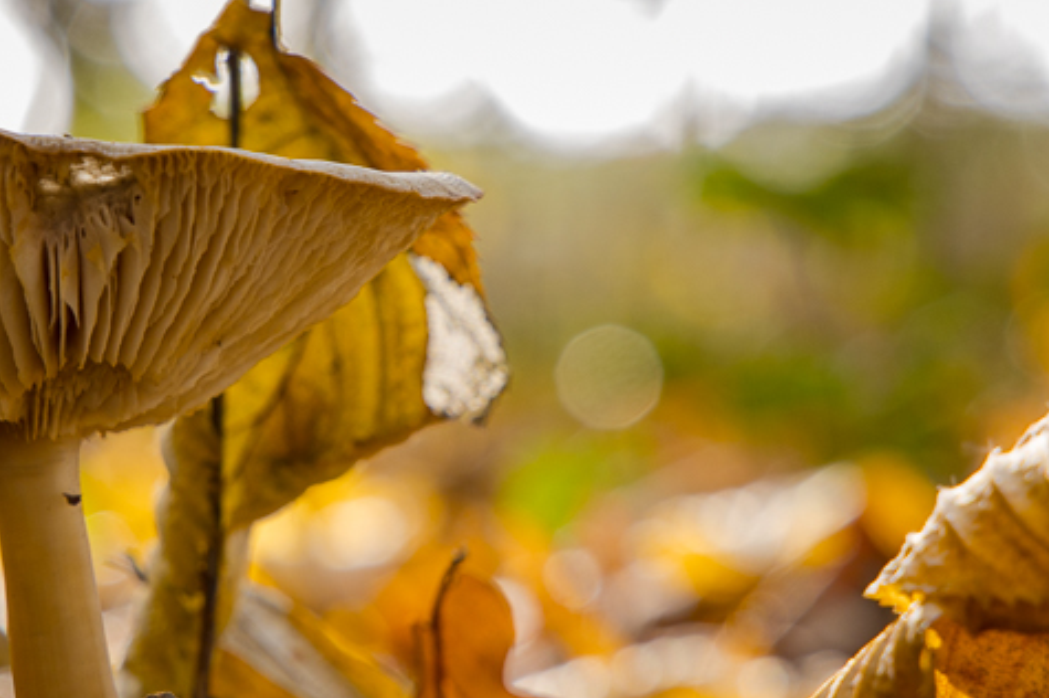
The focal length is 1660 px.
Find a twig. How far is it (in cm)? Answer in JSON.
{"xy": [219, 542], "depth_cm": 15.7}
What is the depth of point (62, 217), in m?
0.11
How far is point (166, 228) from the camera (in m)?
0.12
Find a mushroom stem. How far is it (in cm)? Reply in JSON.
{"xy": [62, 672], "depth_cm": 12.7}
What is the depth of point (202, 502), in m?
0.16
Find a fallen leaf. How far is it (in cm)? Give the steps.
Position in the image: (321, 369)
Endpoints: (182, 694), (347, 98)
Size in the image = sqrt((347 - 182)**2 + (694 - 98)**2) = 618 px
True size ~ 5.8 cm
Depth = focal length * true size / size in the image = 1660 * 5.8 / 618 = 15.6 cm
